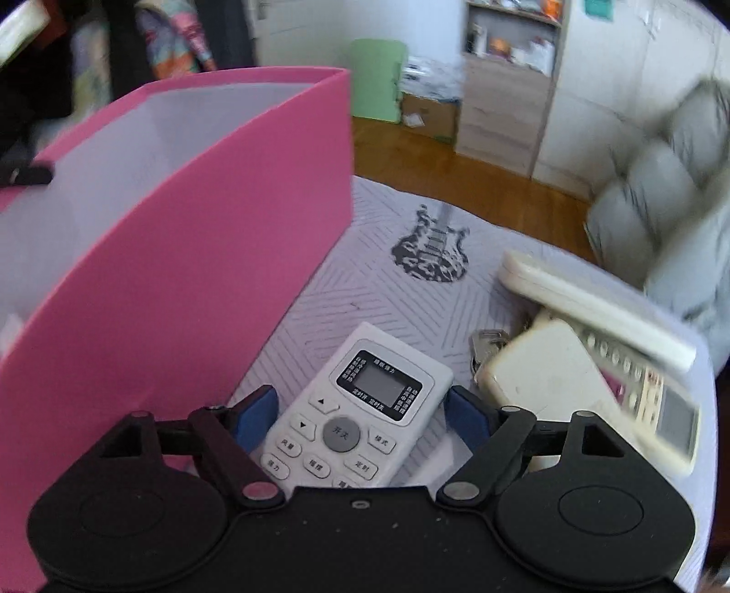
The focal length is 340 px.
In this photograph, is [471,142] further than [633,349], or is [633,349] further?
[471,142]

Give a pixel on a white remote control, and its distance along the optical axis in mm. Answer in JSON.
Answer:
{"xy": [338, 434], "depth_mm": 119}

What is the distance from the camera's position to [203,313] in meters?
0.122

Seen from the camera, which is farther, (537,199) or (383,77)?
(383,77)

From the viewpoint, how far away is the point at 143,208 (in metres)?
0.079

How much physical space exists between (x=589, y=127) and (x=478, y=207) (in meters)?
0.762

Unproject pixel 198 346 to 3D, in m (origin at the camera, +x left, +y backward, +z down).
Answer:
(0.065, -0.125, 0.012)

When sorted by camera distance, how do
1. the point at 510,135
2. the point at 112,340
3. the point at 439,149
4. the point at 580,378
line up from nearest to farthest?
the point at 112,340 → the point at 580,378 → the point at 510,135 → the point at 439,149

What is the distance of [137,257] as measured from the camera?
0.273ft

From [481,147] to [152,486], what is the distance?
2.006m

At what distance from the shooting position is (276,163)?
12.5 centimetres

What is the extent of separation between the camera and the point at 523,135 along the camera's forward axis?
1458 millimetres

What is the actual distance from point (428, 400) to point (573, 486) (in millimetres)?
73

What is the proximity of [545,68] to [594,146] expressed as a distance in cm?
46.0

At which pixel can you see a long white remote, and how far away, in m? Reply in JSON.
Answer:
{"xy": [593, 310], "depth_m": 0.153}

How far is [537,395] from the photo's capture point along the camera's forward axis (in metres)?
0.131

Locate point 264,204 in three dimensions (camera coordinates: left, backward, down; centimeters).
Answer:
(3.9, -13.0, -4.6)

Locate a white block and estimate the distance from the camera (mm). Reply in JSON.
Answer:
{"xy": [543, 374], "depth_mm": 134}

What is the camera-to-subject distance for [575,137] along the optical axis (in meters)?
1.284

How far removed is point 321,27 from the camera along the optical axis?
1.472 meters
